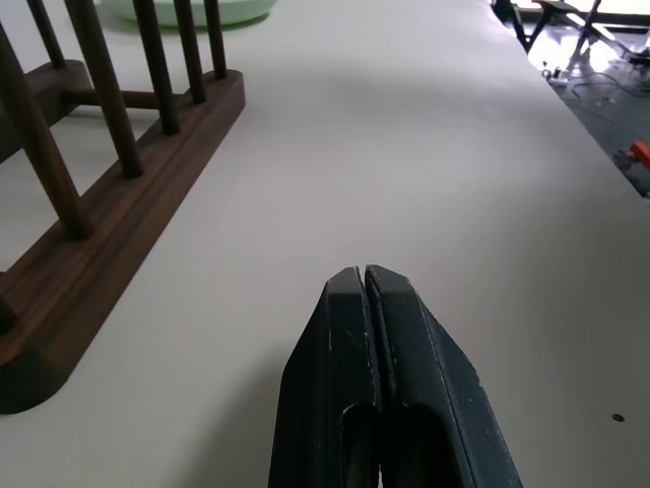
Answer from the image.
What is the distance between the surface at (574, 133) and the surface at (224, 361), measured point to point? Somewhere around 0.253 metres.
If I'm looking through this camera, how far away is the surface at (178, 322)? Estimated at 0.136 metres.
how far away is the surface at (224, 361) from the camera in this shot Approximately 0.125 metres.
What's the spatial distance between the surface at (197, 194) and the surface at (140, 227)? Estimated: 0.047 metres.
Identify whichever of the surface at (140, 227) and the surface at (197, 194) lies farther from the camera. It would be the surface at (197, 194).
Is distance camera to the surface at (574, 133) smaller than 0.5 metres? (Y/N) Y
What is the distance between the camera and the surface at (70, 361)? 0.117 metres from the camera.
